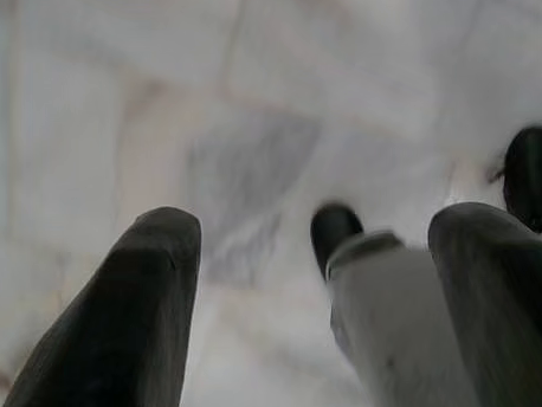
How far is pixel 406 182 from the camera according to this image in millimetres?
610

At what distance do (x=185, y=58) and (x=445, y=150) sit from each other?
34.7 centimetres

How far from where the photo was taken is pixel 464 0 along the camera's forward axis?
1.850ft

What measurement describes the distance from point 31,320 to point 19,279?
0.197 feet

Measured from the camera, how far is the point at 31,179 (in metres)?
0.642

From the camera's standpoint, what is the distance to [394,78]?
58.7 cm

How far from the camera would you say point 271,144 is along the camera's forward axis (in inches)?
23.99

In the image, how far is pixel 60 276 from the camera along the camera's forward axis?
66.6cm

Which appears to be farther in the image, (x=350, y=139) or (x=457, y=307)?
(x=350, y=139)

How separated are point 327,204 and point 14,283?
44.5 centimetres

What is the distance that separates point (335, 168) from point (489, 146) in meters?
0.196

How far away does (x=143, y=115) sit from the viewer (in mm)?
613

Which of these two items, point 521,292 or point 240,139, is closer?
point 521,292

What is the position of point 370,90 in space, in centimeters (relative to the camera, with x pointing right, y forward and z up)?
(12.5, 59.1, 14.1)

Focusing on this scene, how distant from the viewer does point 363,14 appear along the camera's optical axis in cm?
57.4

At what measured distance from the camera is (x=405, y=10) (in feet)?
1.871

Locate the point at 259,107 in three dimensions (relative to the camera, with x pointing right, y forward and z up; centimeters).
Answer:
(-1.3, 60.1, 12.1)

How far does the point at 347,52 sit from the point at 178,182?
270mm

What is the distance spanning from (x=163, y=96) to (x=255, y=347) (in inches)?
13.94

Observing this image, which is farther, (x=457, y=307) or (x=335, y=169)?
(x=335, y=169)

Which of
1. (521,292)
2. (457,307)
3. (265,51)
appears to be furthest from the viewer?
(265,51)

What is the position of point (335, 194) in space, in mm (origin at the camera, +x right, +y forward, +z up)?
(84, 617, 12)

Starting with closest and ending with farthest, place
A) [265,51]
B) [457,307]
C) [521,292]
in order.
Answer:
[521,292], [457,307], [265,51]
